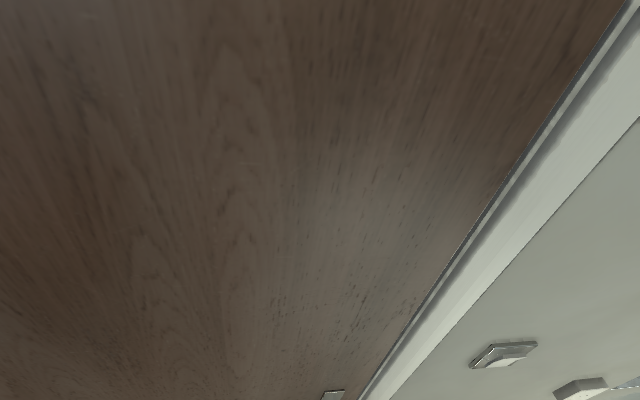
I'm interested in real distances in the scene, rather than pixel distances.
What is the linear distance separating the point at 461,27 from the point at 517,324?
45.5 centimetres

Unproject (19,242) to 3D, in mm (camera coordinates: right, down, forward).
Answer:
(-248, 35, 262)

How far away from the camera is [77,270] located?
0.963 feet

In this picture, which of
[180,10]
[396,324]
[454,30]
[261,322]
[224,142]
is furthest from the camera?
[396,324]

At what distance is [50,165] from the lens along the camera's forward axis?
0.219 m

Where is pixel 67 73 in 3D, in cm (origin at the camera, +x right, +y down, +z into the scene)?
(-14.4, -7.2, 18.1)

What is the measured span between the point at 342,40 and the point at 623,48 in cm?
18.2

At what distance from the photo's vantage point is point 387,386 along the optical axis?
0.595 m

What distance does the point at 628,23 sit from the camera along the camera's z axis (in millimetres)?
201

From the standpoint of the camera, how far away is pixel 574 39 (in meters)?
0.206

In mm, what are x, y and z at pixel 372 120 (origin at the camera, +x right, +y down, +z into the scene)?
(38, -57, 227)

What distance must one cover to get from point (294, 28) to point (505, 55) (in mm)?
139

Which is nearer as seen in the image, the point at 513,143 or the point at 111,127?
the point at 111,127

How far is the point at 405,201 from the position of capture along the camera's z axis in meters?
0.288

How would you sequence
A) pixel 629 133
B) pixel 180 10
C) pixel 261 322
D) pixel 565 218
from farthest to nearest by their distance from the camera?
pixel 261 322 → pixel 565 218 → pixel 629 133 → pixel 180 10

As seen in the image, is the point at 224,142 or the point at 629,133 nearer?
the point at 224,142

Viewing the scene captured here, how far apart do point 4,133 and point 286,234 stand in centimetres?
20.7

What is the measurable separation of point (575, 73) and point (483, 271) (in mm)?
216

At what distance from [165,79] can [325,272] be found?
0.784ft

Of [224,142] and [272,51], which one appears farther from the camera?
[224,142]

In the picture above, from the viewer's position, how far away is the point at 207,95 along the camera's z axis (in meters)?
0.200

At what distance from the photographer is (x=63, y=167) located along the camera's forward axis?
221 millimetres

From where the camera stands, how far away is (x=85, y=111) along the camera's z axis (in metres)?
0.197
